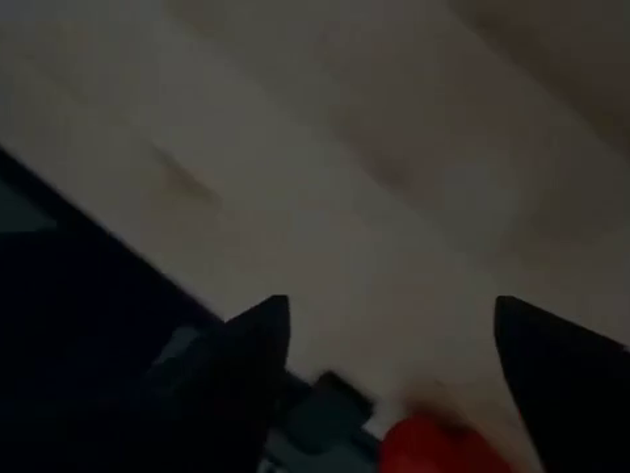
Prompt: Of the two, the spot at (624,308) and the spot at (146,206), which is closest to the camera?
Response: The spot at (624,308).

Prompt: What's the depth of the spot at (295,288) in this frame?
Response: 16.2 centimeters.

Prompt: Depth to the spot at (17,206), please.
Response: 20.8 centimeters.

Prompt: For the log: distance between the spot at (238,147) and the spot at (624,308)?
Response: 12.4 centimeters.

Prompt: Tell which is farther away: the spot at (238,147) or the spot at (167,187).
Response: The spot at (167,187).

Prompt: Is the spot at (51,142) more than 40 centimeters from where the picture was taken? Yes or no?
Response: No.

